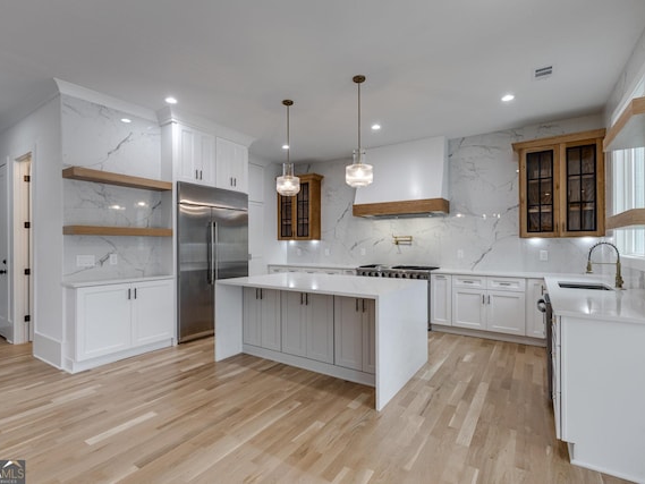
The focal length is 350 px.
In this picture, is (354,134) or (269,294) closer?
(269,294)

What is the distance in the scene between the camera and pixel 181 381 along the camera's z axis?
308cm

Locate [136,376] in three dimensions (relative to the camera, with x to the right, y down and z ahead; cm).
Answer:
(-172, 125, 319)

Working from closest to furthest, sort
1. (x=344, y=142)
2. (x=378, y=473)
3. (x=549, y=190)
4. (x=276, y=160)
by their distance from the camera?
(x=378, y=473) → (x=549, y=190) → (x=344, y=142) → (x=276, y=160)

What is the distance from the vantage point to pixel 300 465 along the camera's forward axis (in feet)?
6.36

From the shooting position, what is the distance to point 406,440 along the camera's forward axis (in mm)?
2186

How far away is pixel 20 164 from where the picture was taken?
4317 millimetres

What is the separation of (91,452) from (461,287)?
416 centimetres

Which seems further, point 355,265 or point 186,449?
point 355,265

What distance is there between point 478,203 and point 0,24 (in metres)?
5.33

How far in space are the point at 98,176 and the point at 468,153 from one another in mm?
4714

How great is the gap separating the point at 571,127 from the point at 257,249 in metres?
4.97

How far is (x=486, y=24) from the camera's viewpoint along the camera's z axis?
8.25 ft

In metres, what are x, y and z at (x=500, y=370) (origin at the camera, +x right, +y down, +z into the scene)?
(1.72, 1.24, 3.41)

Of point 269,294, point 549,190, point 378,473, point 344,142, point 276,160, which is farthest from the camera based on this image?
point 276,160

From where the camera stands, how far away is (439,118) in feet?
14.3

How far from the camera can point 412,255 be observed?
18.4ft

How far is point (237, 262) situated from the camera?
5.01m

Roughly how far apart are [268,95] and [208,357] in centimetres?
287

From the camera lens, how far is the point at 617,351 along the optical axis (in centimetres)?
186

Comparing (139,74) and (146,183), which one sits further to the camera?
(146,183)

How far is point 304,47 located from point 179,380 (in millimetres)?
3037

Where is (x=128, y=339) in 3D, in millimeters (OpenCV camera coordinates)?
(-2062, 1035, 3674)
